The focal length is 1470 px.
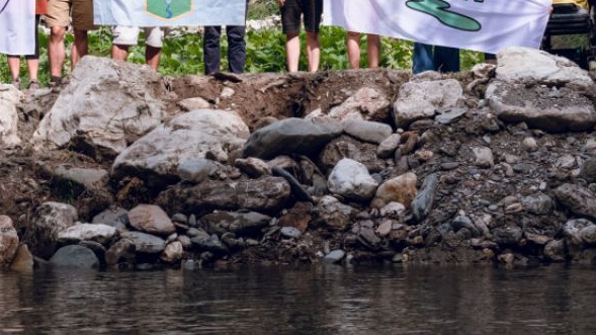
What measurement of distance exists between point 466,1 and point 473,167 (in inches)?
108

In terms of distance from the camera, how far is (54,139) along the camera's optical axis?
14.4 m

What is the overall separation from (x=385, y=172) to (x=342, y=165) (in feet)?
1.47

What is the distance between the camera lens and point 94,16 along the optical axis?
15.0 meters

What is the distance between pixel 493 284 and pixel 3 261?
437 cm

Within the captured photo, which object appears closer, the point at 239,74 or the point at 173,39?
the point at 239,74

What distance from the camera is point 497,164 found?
13.4 metres

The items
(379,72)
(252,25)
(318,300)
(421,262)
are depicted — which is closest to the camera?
(318,300)

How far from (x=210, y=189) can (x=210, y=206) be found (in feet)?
0.57

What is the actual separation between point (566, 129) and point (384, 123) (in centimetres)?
170

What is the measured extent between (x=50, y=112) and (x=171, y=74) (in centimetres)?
339

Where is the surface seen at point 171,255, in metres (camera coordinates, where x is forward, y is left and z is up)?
(12.42, 1.07, -0.75)

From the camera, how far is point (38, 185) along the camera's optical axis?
13.8 metres

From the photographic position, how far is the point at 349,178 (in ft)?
42.9

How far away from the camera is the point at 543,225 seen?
41.5ft

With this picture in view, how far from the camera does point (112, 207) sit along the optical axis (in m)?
13.3

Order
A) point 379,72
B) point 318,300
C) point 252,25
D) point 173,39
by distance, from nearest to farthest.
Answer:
point 318,300 → point 379,72 → point 173,39 → point 252,25

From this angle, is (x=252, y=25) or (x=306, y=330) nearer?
(x=306, y=330)

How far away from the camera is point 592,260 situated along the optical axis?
1228 centimetres

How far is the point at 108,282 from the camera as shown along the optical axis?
36.0 ft

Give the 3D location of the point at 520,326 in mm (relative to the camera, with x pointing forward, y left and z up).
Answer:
(8190, -1228, -876)

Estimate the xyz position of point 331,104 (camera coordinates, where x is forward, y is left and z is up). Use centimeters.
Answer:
(1497, -34, 64)

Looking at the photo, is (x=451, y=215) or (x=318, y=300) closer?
(x=318, y=300)
